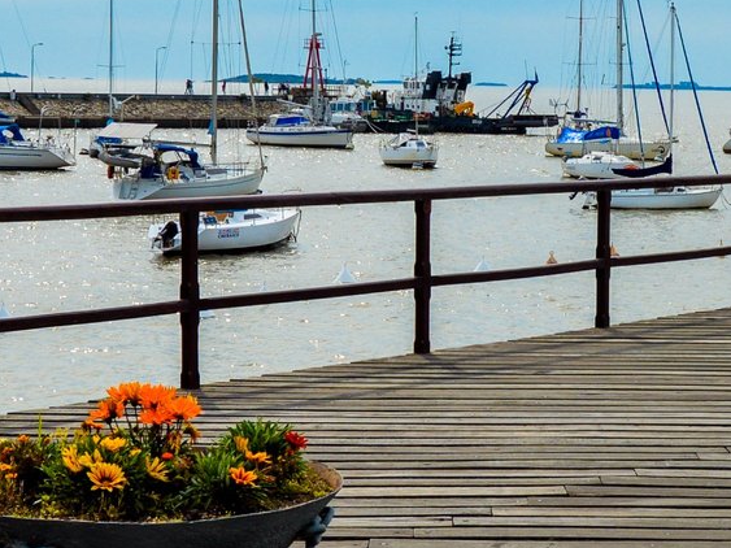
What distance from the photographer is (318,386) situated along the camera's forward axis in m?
8.05

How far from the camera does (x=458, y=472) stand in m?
6.14

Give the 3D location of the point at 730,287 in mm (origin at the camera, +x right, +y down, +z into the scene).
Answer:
(8613, 316, 39457)

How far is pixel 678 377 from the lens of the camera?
8411 mm

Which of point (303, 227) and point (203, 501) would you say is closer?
point (203, 501)

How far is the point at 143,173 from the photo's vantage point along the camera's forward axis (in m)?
52.9

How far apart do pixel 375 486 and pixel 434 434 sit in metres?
1.02

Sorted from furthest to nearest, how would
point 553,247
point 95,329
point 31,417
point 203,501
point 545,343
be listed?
1. point 553,247
2. point 95,329
3. point 545,343
4. point 31,417
5. point 203,501

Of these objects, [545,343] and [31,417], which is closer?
[31,417]

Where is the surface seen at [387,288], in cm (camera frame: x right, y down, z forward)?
(12, 8, 894)

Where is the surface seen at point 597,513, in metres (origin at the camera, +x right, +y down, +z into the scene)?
(0.76, 0.79, 5.49)

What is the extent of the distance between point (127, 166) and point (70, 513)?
59393 mm

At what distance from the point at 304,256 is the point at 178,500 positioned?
140 ft

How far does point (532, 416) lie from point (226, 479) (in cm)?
429

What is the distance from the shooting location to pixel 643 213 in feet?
189

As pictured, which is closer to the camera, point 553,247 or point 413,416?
point 413,416

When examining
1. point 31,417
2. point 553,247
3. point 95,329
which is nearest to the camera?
point 31,417

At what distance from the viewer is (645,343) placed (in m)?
9.65

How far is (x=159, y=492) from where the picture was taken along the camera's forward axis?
10.4 feet

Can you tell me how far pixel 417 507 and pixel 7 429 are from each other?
2165 millimetres

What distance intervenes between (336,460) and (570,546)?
4.82ft

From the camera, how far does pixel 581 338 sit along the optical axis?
32.2 feet

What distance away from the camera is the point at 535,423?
23.3ft
